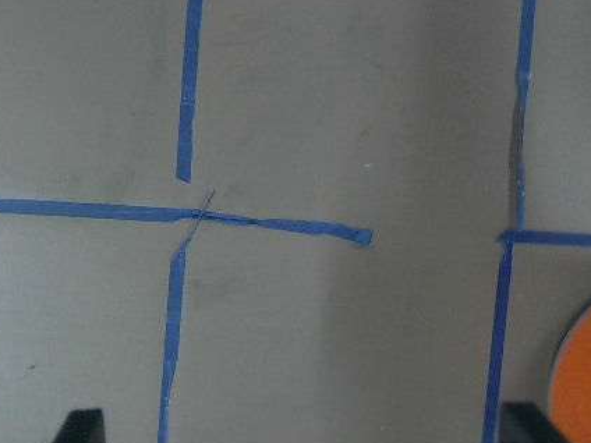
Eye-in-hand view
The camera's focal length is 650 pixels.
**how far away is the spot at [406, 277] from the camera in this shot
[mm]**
about 478 mm

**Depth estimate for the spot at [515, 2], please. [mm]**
about 466 mm

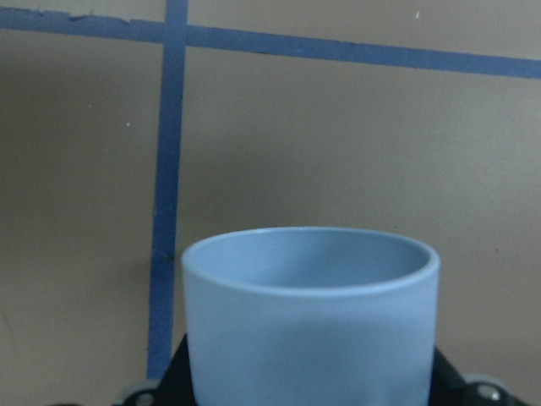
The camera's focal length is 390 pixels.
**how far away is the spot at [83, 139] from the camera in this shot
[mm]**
about 174 mm

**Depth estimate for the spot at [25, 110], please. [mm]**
about 172 mm

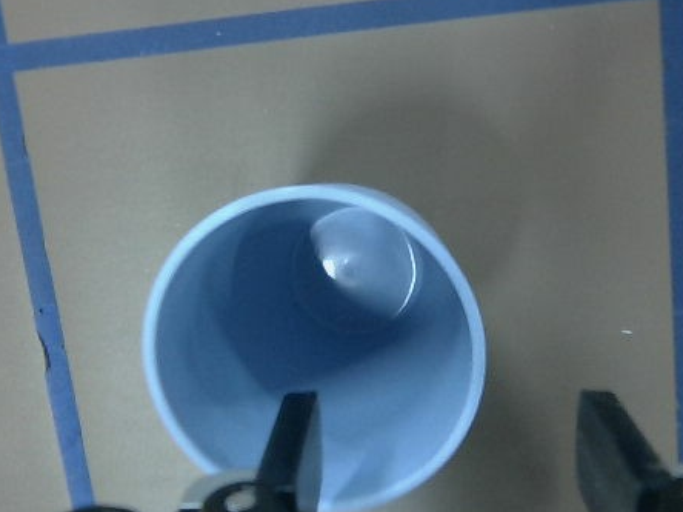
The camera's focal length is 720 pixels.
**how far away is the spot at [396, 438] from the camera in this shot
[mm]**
about 188 mm

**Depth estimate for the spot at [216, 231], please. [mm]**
about 169 mm

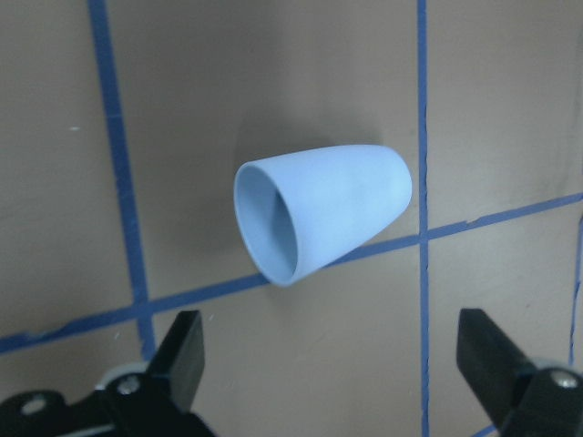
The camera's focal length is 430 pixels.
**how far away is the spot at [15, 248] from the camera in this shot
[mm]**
about 239 mm

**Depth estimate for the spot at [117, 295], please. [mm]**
about 268 mm

